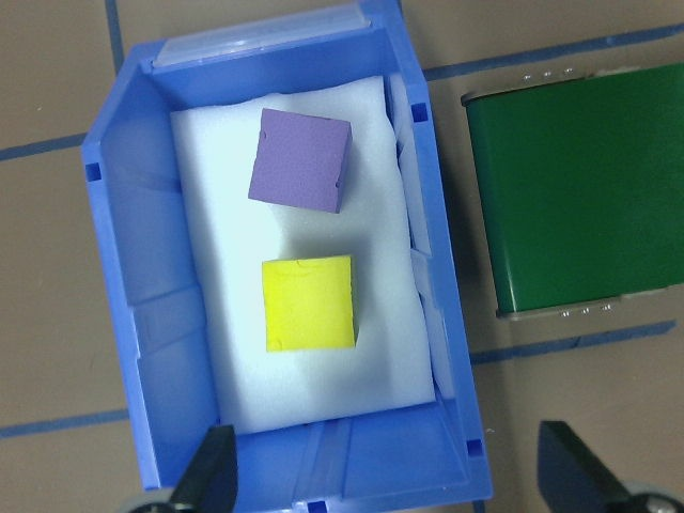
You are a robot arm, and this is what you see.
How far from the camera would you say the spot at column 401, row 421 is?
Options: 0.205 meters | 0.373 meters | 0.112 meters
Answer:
0.373 meters
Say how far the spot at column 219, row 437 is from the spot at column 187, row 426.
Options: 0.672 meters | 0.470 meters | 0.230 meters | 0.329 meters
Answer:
0.230 meters
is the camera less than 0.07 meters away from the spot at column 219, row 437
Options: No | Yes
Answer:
No
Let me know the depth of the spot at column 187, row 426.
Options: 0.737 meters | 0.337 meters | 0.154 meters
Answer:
0.337 meters
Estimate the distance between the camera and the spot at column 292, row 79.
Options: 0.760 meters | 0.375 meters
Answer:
0.375 meters
